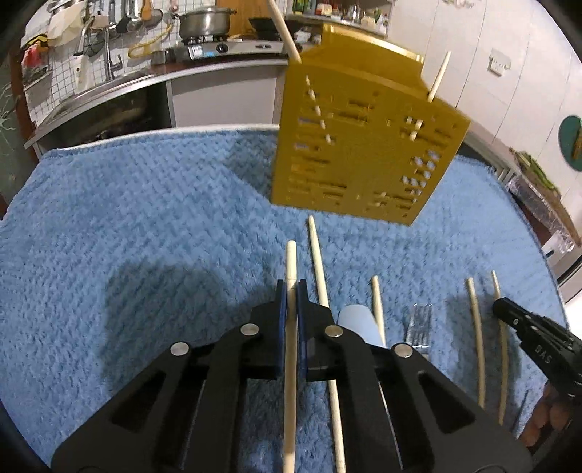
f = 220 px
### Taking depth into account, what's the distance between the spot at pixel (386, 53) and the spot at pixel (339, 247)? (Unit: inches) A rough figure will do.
~8in

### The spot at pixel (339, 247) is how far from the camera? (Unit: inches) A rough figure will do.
~7in

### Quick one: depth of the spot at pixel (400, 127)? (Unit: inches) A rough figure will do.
~5in

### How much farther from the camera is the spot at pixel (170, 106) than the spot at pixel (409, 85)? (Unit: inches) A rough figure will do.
~20in

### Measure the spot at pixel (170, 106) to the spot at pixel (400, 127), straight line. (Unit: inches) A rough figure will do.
~34in

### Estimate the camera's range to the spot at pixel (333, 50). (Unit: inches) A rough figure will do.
~6in

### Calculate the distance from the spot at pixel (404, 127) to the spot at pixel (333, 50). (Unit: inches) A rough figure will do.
~4in

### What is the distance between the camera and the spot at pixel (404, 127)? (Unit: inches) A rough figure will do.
~5in

